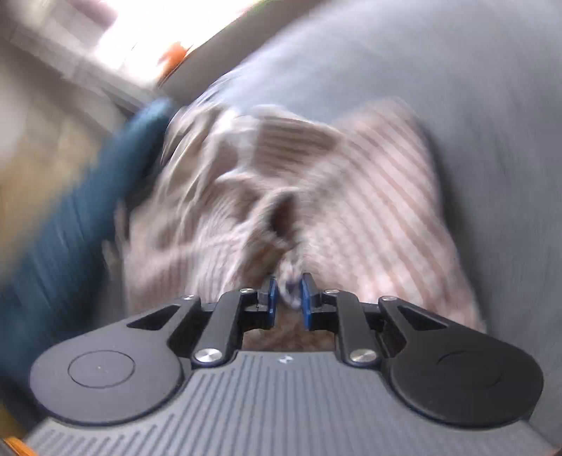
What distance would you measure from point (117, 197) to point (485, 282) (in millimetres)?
988

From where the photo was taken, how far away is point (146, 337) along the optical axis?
67mm

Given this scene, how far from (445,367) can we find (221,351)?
2.49 inches

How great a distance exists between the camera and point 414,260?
135 mm

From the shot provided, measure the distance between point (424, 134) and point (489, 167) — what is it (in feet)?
0.262

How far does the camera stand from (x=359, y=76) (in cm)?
35.6

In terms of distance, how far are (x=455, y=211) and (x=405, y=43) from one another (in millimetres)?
331

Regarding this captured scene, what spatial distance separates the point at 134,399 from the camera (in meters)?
0.044

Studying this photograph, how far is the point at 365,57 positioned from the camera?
14.70 inches

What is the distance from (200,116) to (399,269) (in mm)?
638

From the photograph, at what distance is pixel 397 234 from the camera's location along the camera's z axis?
0.151 m

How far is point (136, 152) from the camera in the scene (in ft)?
2.803

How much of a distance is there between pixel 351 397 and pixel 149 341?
0.191 feet

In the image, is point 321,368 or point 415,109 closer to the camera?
point 321,368

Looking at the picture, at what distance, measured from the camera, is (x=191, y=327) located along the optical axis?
0.084 metres

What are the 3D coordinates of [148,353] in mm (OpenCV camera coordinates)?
(-39, 36, 60)

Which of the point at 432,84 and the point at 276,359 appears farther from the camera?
the point at 432,84

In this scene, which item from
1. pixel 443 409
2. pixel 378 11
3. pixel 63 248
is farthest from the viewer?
pixel 63 248

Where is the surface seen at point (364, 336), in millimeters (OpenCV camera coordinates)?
(24, 34, 73)

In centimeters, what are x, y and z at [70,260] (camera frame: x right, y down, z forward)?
(-68.8, 11.2, 62.3)

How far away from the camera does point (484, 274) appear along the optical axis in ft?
0.473

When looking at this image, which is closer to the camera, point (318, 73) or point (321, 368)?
point (321, 368)

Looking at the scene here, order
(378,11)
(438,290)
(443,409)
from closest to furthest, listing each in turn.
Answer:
(443,409) → (438,290) → (378,11)
